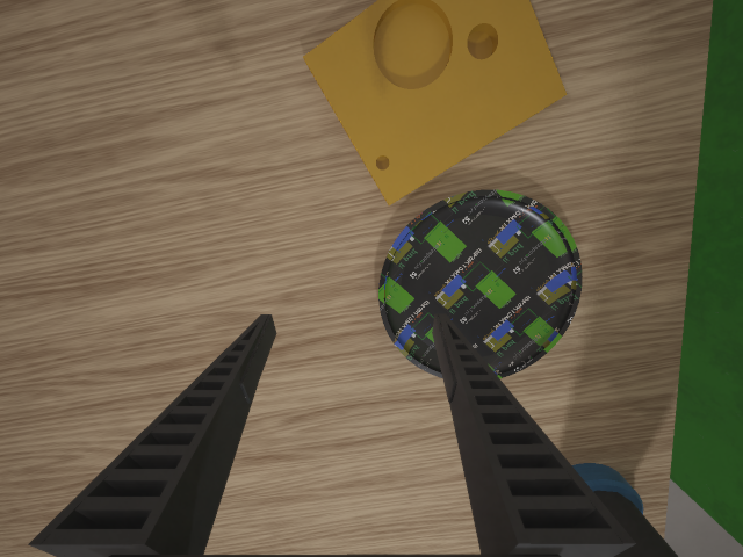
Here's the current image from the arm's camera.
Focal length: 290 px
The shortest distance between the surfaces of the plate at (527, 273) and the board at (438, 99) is 0.6in.
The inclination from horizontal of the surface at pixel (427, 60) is 0 degrees.
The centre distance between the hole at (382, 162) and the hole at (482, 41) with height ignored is 3.8in.
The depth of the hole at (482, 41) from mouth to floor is 0.4in.
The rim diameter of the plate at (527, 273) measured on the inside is 5.8in.
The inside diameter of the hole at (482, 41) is 0.8in.
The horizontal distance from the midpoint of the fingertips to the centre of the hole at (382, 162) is 3.3in.
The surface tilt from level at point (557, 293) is 19 degrees.
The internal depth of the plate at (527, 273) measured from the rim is 0.4in.
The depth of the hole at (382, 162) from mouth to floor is 0.2in.
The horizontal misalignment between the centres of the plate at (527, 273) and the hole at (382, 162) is 4.8in.
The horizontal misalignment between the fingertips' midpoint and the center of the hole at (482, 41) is 6.8in.
